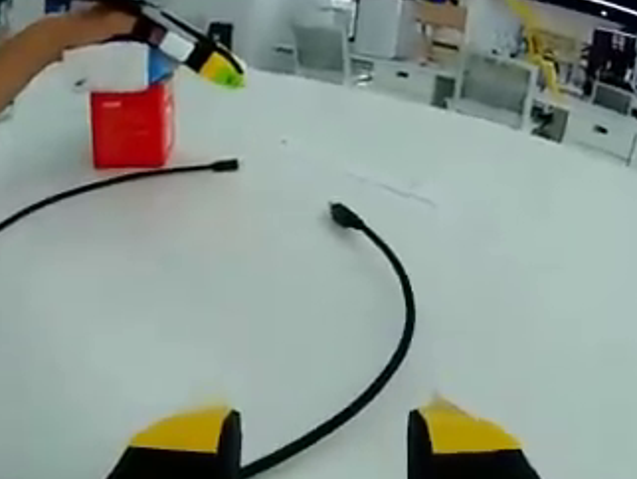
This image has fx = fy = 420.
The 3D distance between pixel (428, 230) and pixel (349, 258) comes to 98 millimetres.
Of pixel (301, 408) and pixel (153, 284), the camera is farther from pixel (153, 284).
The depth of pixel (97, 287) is 250 millimetres.
